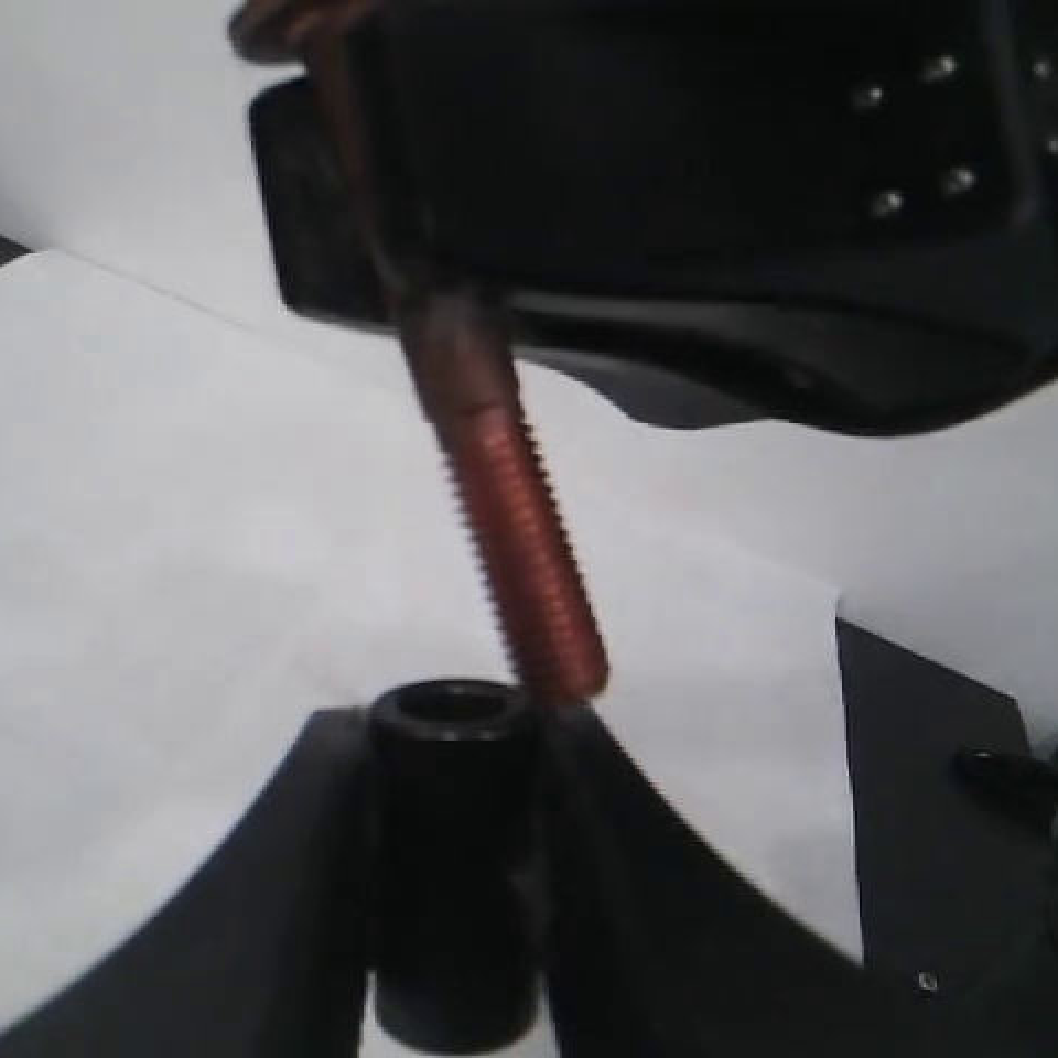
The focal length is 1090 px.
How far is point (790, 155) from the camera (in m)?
0.11
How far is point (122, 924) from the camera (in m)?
0.35
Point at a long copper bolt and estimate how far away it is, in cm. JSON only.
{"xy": [452, 336], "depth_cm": 11.2}
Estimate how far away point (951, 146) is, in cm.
10.8
